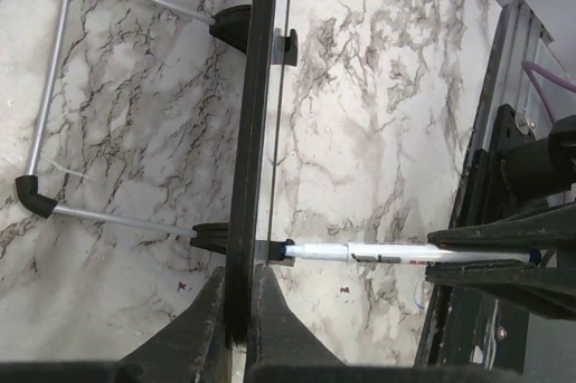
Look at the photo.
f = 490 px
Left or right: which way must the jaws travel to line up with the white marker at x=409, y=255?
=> Pretty sure it's right.
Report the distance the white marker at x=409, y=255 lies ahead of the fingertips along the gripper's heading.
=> Around 5.3 cm forward.
